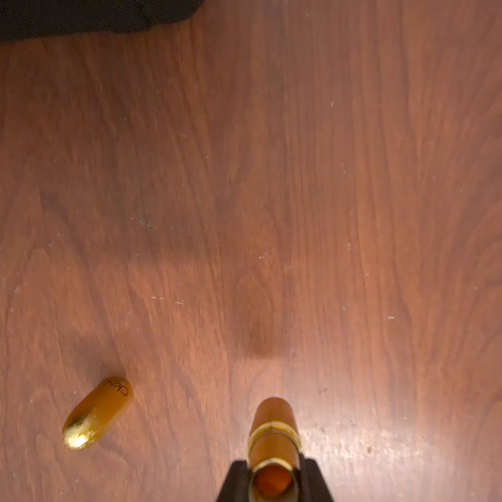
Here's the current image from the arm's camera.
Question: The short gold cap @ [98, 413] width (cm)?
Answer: 1.8 centimetres

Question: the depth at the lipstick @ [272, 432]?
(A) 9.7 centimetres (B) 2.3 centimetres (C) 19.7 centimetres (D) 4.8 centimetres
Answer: A

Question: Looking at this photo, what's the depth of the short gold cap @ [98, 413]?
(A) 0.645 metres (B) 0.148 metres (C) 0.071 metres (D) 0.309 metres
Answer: B

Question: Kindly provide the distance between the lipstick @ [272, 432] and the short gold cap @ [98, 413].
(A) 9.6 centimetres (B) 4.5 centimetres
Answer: A

